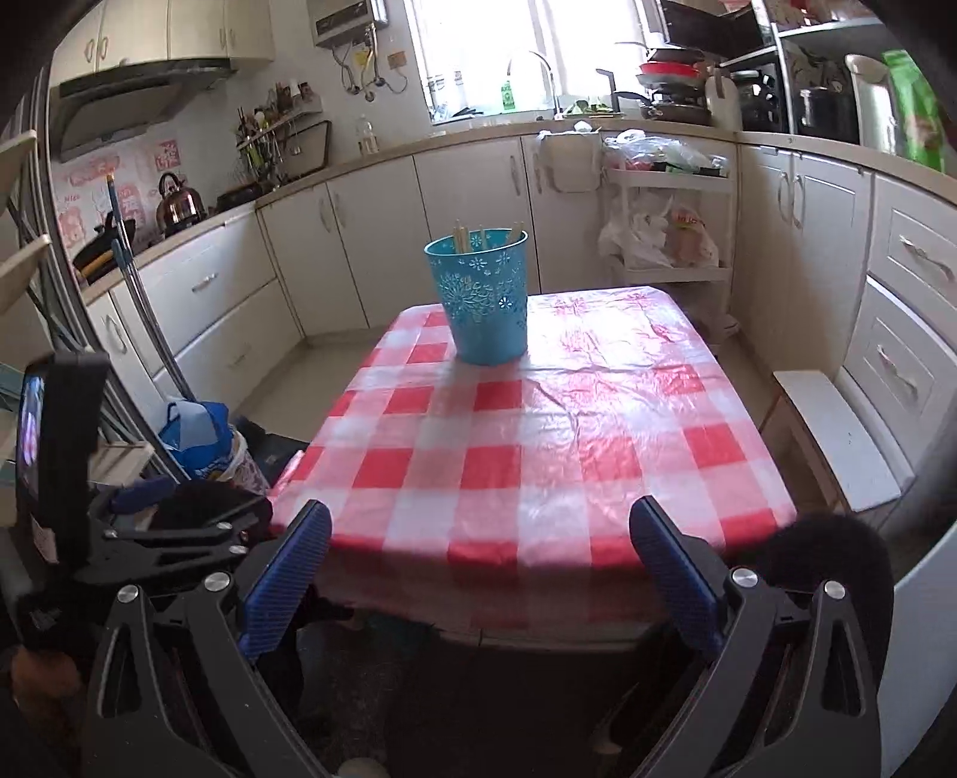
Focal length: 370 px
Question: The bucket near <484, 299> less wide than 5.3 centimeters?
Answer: No.

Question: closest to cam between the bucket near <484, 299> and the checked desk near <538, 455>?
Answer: The checked desk is nearer the lens.

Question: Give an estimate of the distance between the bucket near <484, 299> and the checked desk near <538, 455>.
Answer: roughly 19.6 centimeters

